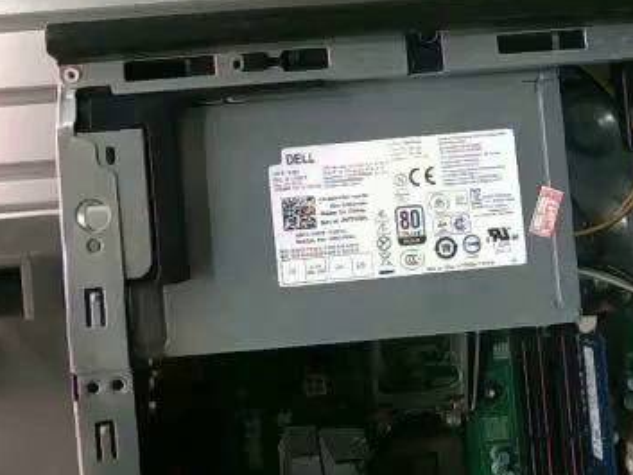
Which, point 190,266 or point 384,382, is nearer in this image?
point 190,266

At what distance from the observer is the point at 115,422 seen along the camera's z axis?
0.204m

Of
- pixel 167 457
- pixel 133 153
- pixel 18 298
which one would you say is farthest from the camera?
pixel 18 298

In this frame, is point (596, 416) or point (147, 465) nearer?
point (147, 465)

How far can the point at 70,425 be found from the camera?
0.368 metres

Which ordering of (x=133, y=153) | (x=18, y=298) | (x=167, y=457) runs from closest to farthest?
(x=133, y=153) → (x=167, y=457) → (x=18, y=298)

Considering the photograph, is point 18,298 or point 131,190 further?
point 18,298

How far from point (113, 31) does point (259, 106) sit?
49 mm

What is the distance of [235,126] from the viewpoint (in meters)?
0.217

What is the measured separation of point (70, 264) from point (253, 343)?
60mm

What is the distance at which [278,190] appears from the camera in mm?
219

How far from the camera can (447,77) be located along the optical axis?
0.221 metres

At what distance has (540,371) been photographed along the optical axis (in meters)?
0.367

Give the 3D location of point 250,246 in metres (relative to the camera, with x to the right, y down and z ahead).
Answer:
(-0.021, 0.003, 0.219)

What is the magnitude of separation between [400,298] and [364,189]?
35 mm

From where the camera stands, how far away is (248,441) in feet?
1.177

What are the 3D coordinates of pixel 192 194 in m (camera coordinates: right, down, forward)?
(-0.038, -0.013, 0.216)

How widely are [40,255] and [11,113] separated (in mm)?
82

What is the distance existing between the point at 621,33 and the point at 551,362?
0.196m

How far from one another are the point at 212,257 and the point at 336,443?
83 millimetres

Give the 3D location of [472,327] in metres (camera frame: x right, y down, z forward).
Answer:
(0.048, 0.027, 0.225)

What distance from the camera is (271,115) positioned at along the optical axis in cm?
21.8

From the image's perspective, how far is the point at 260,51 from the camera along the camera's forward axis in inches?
8.16
